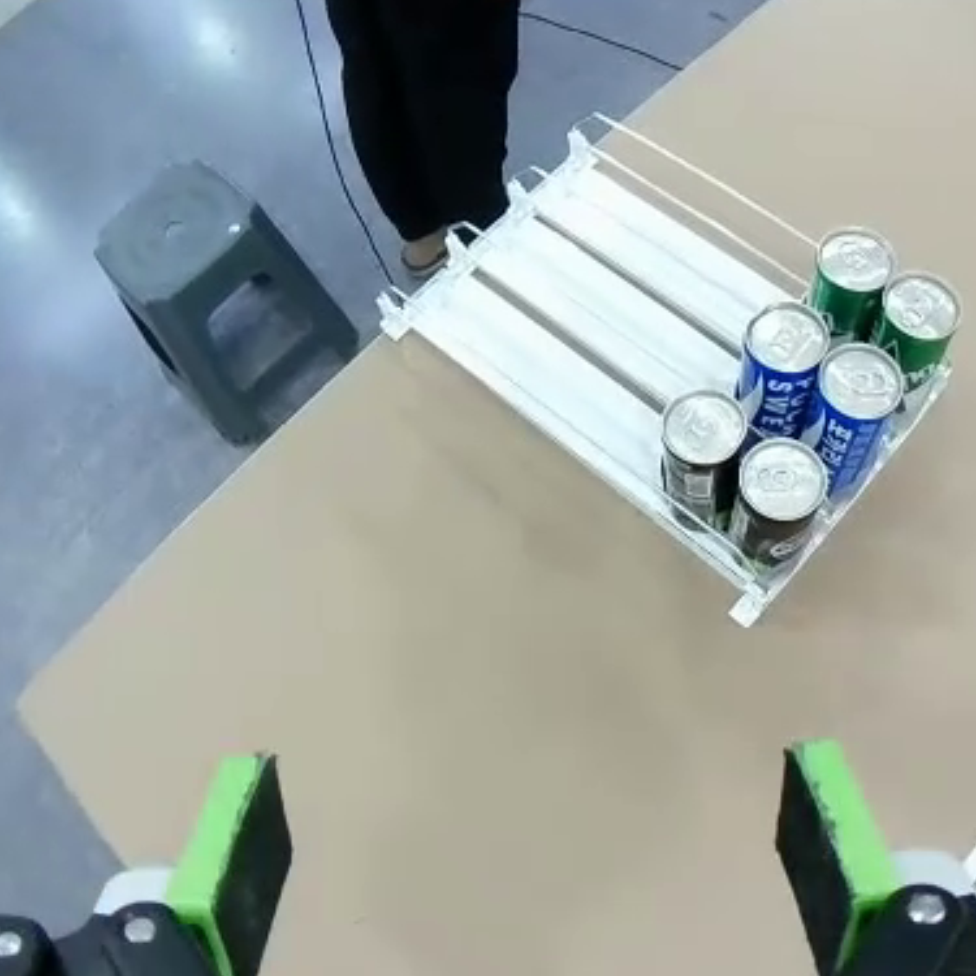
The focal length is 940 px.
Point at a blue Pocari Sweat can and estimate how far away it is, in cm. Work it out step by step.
Pixel: (787, 337)
Opposite edges: (743, 360), (816, 379)
Size in pixels = √((816 − 743)² + (379 − 360)²) = 75 px
Physical size ≈ 4.6 cm
Distance = focal length × physical size ÷ size in pixels = 940 × 4.6 ÷ 75 = 57.7 cm
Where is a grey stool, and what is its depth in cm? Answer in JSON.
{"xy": [193, 243], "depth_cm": 146.9}
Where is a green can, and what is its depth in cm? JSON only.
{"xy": [857, 258], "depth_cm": 57.0}
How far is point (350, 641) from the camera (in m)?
0.658
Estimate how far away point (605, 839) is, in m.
0.581
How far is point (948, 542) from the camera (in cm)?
62.9
